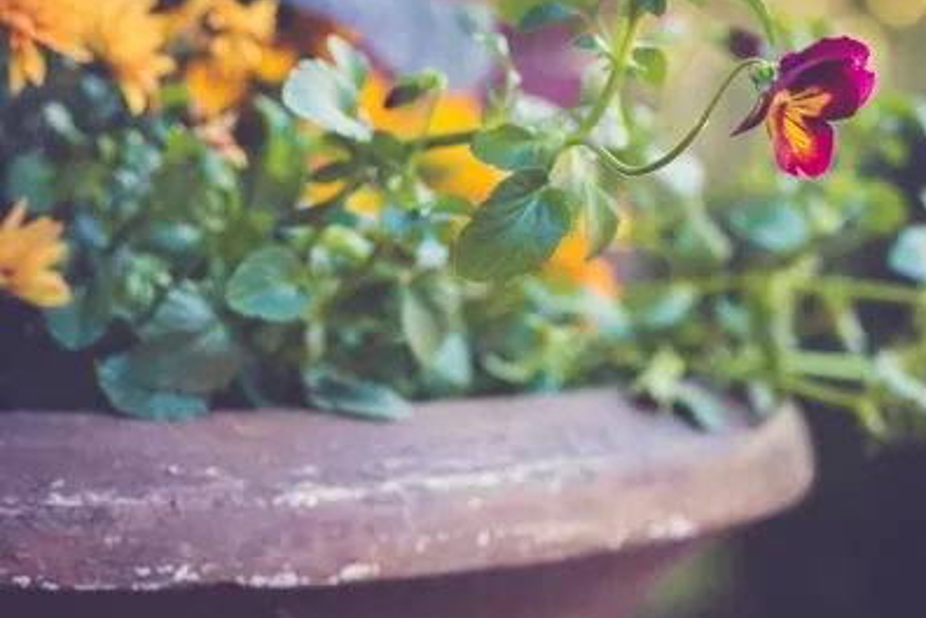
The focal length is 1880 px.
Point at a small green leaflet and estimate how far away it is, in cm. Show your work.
Location: (515, 228)
Edges: (461, 277), (560, 188)
Size in the image = √((560 − 461)² + (277 − 188)²) = 133 px
Real size ≈ 2.3 cm
Depth = focal length × real size ÷ size in the image = 1880 × 2.3 ÷ 133 = 32.5 cm
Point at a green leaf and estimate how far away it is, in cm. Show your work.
Location: (183, 347)
Edges: (122, 366), (232, 335)
Size in the image = √((232 − 122)² + (366 − 335)²) = 114 px
Real size ≈ 2.2 cm
Depth = focal length × real size ÷ size in the image = 1880 × 2.2 ÷ 114 = 36.3 cm
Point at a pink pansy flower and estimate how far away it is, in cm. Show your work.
Location: (812, 101)
Edges: (775, 160), (852, 38)
Size in the image = √((852 − 775)² + (160 − 38)²) = 144 px
Real size ≈ 2.4 cm
Depth = focal length × real size ÷ size in the image = 1880 × 2.4 ÷ 144 = 31.3 cm
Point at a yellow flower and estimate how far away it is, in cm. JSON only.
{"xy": [118, 17], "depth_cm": 38.9}
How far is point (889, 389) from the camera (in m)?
0.429
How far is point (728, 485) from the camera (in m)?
0.389
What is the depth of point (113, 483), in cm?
32.5
